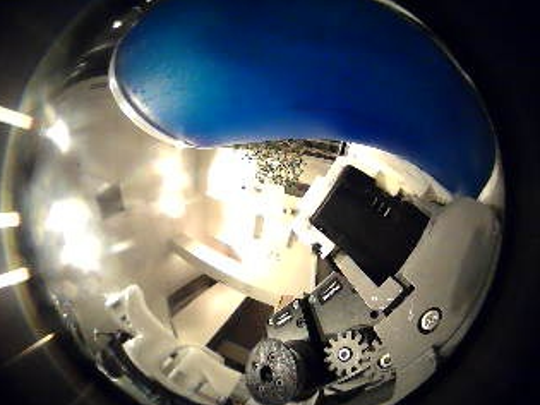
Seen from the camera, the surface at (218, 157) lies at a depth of 3.0 m.
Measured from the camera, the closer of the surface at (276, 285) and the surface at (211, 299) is the surface at (276, 285).
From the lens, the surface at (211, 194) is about 3.3 m away.
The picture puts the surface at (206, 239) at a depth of 3.8 m.
